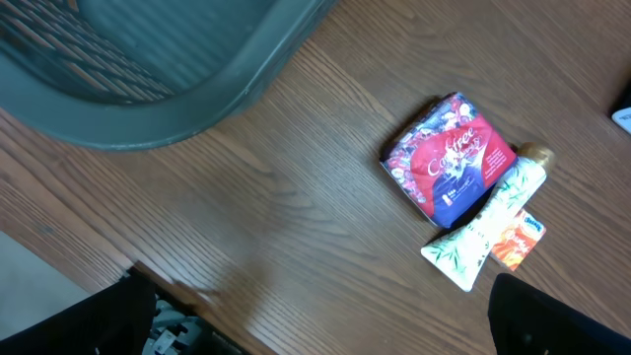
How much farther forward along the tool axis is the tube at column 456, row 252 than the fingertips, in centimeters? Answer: 25.0 centimeters forward.
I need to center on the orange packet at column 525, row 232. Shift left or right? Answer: Right.
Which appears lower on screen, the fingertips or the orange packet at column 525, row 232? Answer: In the image, the fingertips appear lower than the orange packet at column 525, row 232.
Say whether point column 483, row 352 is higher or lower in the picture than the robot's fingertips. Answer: Point column 483, row 352 is lower in the picture.
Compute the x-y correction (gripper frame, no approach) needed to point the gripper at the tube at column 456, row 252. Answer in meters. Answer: The gripper should go 0.176 meters right and 0.190 meters down.
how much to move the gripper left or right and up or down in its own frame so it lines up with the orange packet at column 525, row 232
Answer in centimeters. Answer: Move 27.8 centimeters right and 18.0 centimeters down.
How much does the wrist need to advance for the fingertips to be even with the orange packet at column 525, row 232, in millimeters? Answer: Roughly 280 millimeters.
